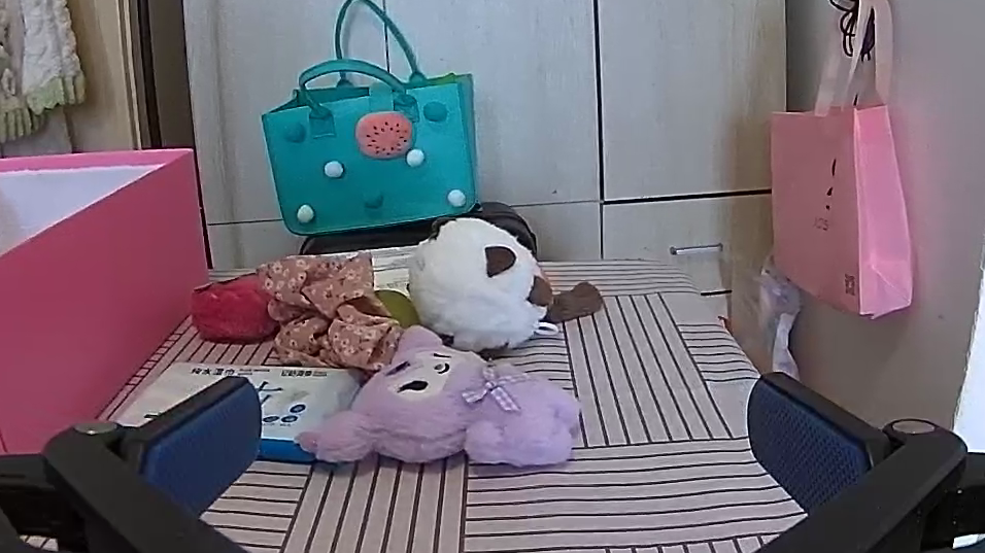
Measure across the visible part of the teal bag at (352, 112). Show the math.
Actual span ~ 29.8 cm
Endpoints: (263, 125), (472, 96)
Span in pixels = sqrt((472 - 263)**2 + (125 - 96)**2) = 211 px
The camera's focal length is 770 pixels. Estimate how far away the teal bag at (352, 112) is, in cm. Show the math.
Distance = focal length * actual span / span in pixels = 770 * 29.8 / 211 = 108.7 cm
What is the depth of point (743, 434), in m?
0.34
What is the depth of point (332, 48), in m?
1.20
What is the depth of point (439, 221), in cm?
110.3
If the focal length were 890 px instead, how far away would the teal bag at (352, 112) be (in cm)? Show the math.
Distance = focal length * actual span / span in pixels = 890 * 29.8 / 211 = 125.7 cm
